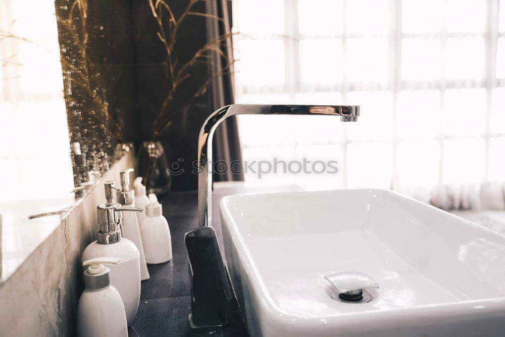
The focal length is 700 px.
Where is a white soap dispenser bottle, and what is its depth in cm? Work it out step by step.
Position in the image: (118, 251)
Edges: (105, 182), (132, 322)
Size in the image = √((132 - 105)² + (322 - 182)²) = 143 px
Physical size ≈ 18.9 cm
Depth = focal length × physical size / size in the image = 700 × 18.9 / 143 = 92.5 cm
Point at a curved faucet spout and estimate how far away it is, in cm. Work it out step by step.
Position in the image: (248, 110)
Edges: (198, 171), (357, 105)
Size in the image = √((357 - 198)² + (171 - 105)²) = 172 px
Physical size ≈ 24.5 cm
Depth = focal length × physical size / size in the image = 700 × 24.5 / 172 = 99.7 cm
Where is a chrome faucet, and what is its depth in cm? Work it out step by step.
Position in the image: (205, 234)
Edges: (190, 327), (270, 105)
Size in the image = √((270 - 190)² + (327 - 105)²) = 236 px
Physical size ≈ 32.8 cm
Depth = focal length × physical size / size in the image = 700 × 32.8 / 236 = 97.3 cm
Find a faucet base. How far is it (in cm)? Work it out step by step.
Position in the image: (206, 280)
Edges: (202, 227), (211, 328)
Size in the image = √((211 - 202)² + (328 - 227)²) = 101 px
Physical size ≈ 13.8 cm
Depth = focal length × physical size / size in the image = 700 × 13.8 / 101 = 95.6 cm
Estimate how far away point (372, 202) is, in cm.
126.0
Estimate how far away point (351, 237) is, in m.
1.229
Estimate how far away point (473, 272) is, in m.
0.963
